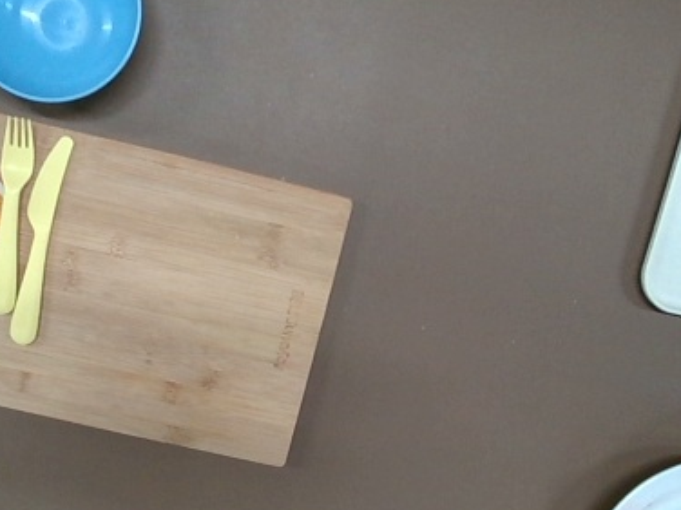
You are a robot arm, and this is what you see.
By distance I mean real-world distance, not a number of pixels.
From pixel x=292, y=469, how far is pixel x=654, y=369?
33.5 cm
Identify the one closer to the camera: pixel x=220, y=24 or pixel x=654, y=369.
Pixel x=220, y=24
Looking at this photo, what's the depth of pixel x=680, y=82?
63.0 cm
Estimate the camera's range to pixel x=594, y=272.
63.8 cm
what depth is pixel x=292, y=469 at
61.6 cm
